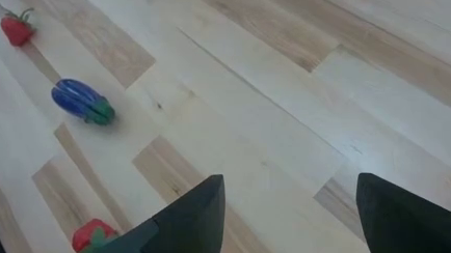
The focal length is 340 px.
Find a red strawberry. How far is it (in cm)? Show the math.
Pixel: (17, 28)
Endpoints: (16, 14), (20, 45)
Size in the image = sqrt((20 - 16)^2 + (45 - 14)^2) = 31 px
Real size: about 3.8 cm
Distance from the camera = focal length * real size / size in the image = 340 * 3.8 / 31 = 41.7 cm
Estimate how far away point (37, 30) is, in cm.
44.4
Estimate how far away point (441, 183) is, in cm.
25.6
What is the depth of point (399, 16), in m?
0.325
